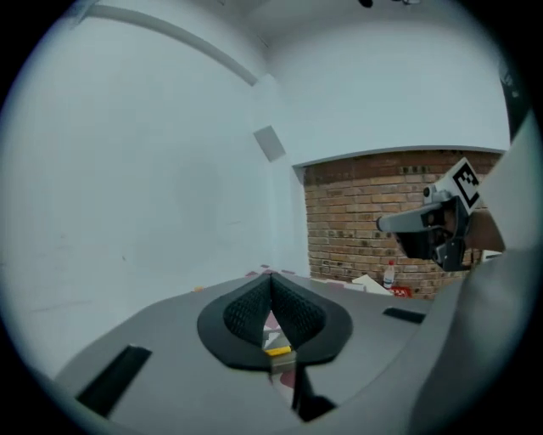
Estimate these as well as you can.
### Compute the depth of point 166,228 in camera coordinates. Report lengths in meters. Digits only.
0.367

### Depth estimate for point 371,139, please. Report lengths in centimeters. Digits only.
54.1

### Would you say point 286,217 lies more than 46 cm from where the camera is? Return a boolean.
True

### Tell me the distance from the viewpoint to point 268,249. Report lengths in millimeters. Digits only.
828

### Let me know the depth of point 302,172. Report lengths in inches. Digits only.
36.4

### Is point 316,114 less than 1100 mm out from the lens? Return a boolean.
True

